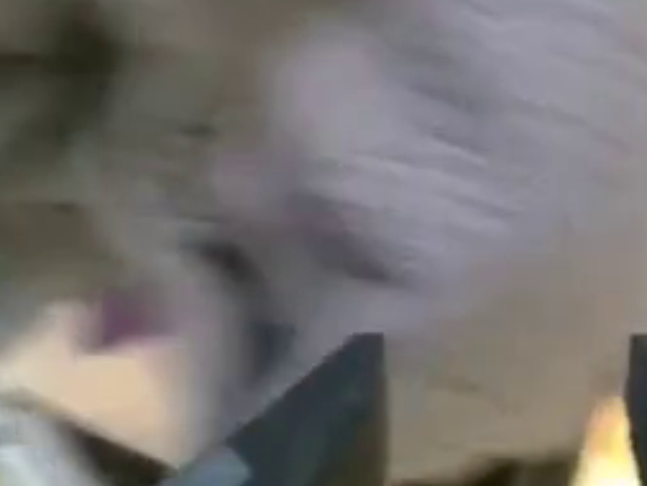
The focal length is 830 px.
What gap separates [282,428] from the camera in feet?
0.26

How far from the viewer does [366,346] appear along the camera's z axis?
99mm

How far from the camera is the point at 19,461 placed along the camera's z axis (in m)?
0.30

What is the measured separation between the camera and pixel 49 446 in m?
0.30
